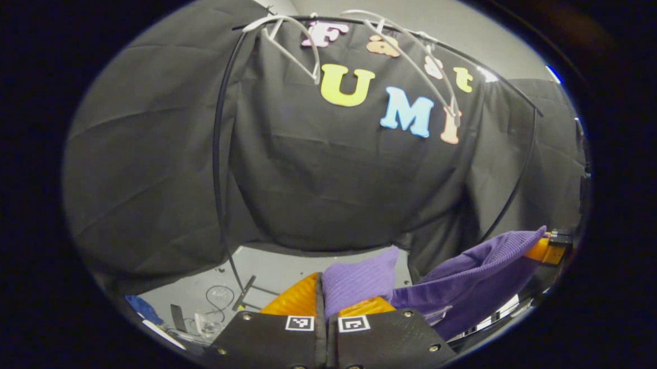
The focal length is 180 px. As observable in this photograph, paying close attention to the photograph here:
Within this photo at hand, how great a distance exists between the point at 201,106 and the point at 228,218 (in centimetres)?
87.2

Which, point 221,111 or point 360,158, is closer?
point 221,111

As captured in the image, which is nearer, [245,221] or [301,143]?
[301,143]

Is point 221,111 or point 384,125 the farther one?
point 384,125

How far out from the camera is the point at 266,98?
0.88 meters

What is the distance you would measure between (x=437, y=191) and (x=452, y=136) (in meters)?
0.48

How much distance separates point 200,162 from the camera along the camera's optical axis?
0.80 metres

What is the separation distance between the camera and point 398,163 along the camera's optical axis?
3.474 feet

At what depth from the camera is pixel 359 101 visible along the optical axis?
969 mm

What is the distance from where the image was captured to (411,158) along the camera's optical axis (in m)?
1.05

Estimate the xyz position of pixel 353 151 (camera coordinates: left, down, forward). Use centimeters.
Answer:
(-15.1, -22.3, 102.6)

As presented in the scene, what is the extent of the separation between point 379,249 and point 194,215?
142.5 cm

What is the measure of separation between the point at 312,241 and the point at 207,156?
3.255ft

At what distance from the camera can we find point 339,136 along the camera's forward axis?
99.4 centimetres

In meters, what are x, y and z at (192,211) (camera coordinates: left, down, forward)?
(0.803, 0.187, 0.811)

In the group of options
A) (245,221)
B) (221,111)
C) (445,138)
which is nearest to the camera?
(221,111)

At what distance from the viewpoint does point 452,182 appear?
1098 mm

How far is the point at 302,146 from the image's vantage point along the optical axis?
1008mm

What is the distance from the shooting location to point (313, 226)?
1228 mm

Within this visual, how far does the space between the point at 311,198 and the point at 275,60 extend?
1.06 metres

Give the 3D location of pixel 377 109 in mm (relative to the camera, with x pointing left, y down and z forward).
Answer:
(-299, -513, 950)

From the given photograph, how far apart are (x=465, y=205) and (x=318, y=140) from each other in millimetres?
1209

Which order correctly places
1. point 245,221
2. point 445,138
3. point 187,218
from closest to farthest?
point 187,218 < point 445,138 < point 245,221
